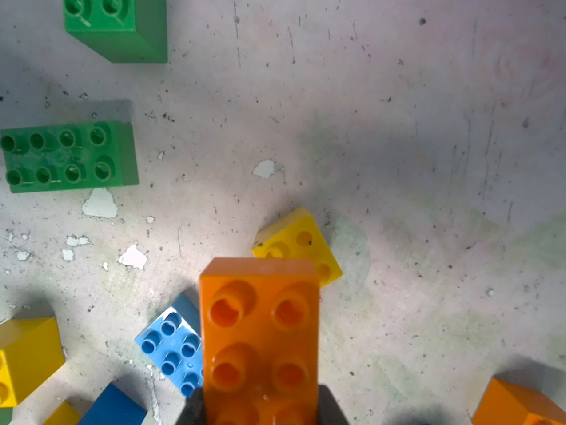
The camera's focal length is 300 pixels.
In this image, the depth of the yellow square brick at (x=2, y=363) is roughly 15.9 centimetres.
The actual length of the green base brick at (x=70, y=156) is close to 6.8 centimetres.
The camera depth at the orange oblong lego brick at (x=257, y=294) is 7.6 centimetres.
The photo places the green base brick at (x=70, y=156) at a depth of 16.0 centimetres.
